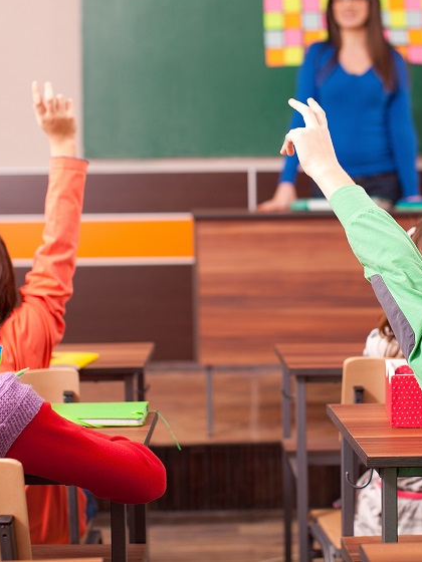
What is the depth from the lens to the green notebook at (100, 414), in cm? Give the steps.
Edge pixels: (53, 410), (148, 408)
Actual span parallel to the image plane ~ 16.5 cm
Span in pixels = sqrt((148 - 53)**2 + (410 - 408)**2) = 95 px
Focal length ~ 910 px
Depth = focal length * actual span / span in pixels = 910 * 16.5 / 95 = 158.1 cm
